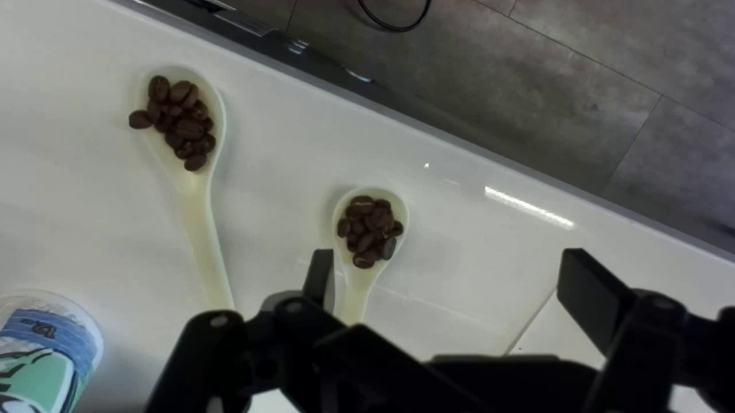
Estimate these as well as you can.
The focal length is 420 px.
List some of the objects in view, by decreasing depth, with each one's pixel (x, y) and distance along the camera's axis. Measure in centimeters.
- white spoon: [360, 282]; 22.0 cm
- brown coffee bean: [360, 261]; 20.8 cm
- brown coffee bean: [388, 248]; 20.5 cm
- white spoon: [192, 189]; 19.0 cm
- white blue green cup: [50, 348]; 18.7 cm
- brown coffee bean: [196, 162]; 18.2 cm
- brown coffee bean: [175, 141]; 17.9 cm
- brown coffee bean: [189, 129]; 17.7 cm
- brown coffee bean: [199, 111]; 17.6 cm
- brown coffee bean: [139, 119]; 17.3 cm
- brown coffee bean: [189, 101]; 17.3 cm
- brown coffee bean: [153, 108]; 17.3 cm
- brown coffee bean: [180, 90]; 17.1 cm
- brown coffee bean: [158, 88]; 17.0 cm

